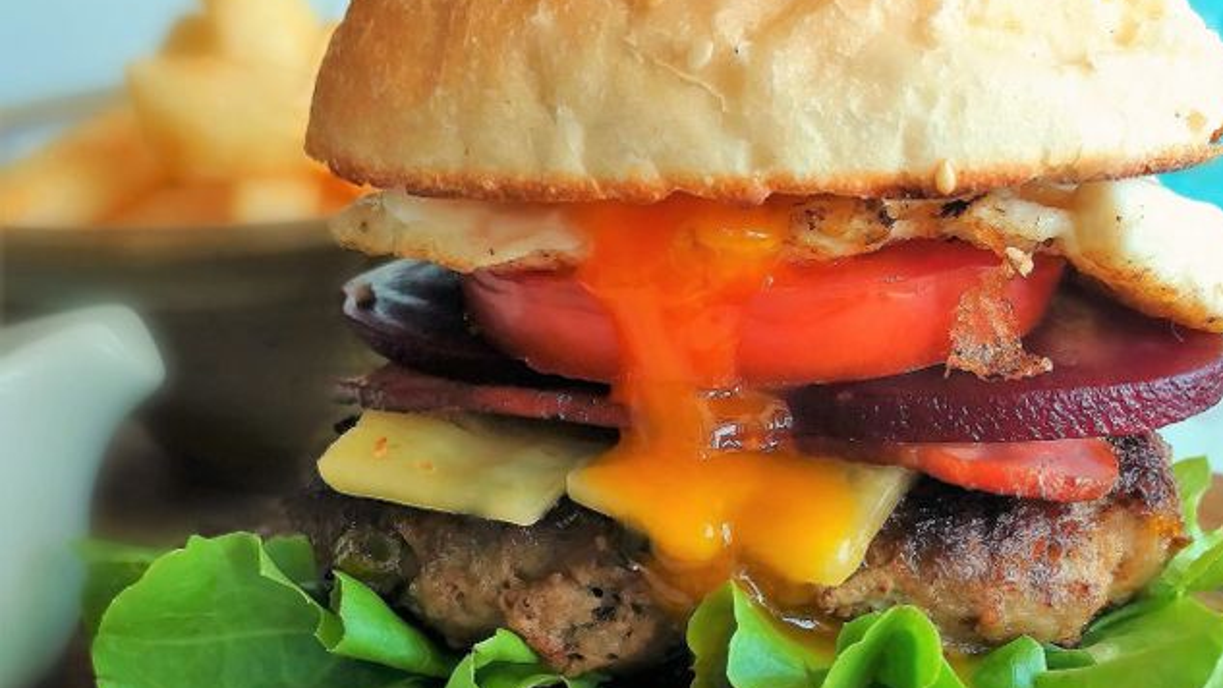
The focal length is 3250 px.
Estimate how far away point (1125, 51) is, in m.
0.377
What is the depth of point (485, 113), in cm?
37.4
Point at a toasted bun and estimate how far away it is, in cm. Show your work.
Position in the image: (771, 14)
Endpoints: (339, 29), (1189, 6)
Size in pixels = √((1189 - 339)² + (29 - 6)²) = 850 px
Physical size ≈ 9.7 cm
Distance from the camera = focal length × physical size / size in pixels = 3250 × 9.7 / 850 = 37.1 cm
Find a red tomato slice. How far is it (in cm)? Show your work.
Position in the image: (779, 315)
Endpoints: (482, 331), (1046, 300)
Size in pixels = √((1046 - 482)² + (331 - 300)²) = 565 px
Physical size ≈ 6.7 cm
Distance from the camera = focal length × physical size / size in pixels = 3250 × 6.7 / 565 = 38.5 cm
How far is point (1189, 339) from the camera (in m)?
0.404
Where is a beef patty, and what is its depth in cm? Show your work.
Position in the image: (905, 569)
Endpoints: (329, 569), (1169, 553)
Size in pixels = √((1169 - 329)² + (569 - 553)²) = 840 px
Physical size ≈ 10.1 cm
Distance from the camera = focal length × physical size / size in pixels = 3250 × 10.1 / 840 = 39.1 cm
